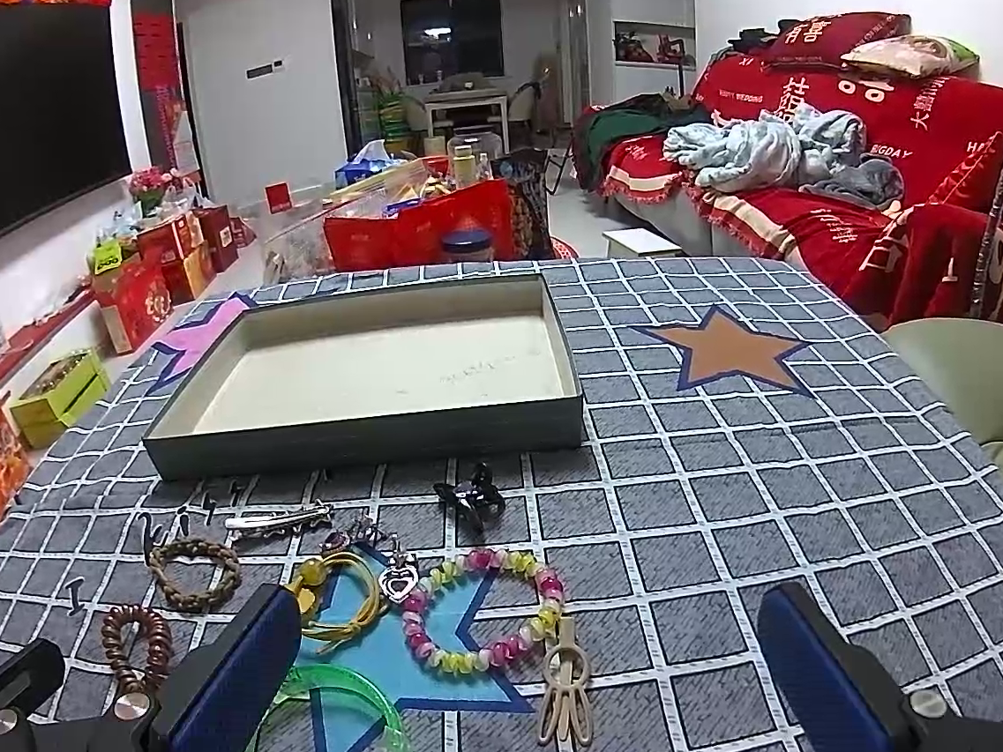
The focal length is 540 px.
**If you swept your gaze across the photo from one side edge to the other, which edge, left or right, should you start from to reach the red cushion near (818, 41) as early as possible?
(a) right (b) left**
a

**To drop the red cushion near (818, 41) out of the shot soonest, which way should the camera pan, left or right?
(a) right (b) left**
b

